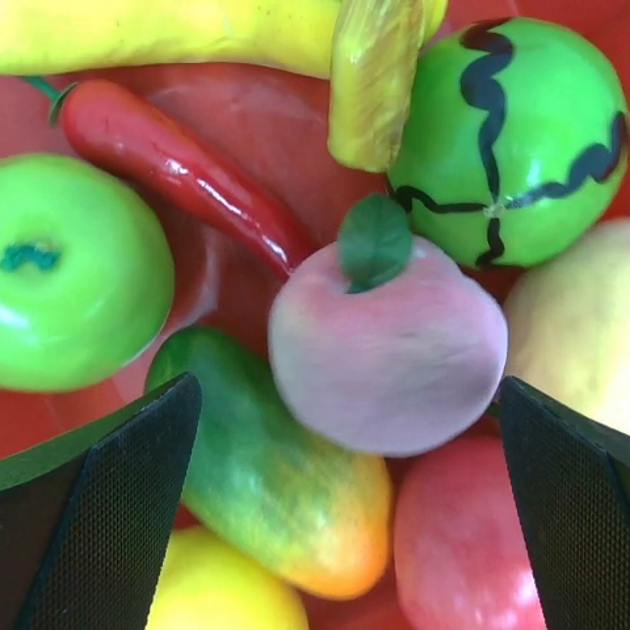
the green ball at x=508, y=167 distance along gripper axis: 45 millimeters.
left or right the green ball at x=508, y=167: Right.
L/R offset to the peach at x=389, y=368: Right 11 millimeters.
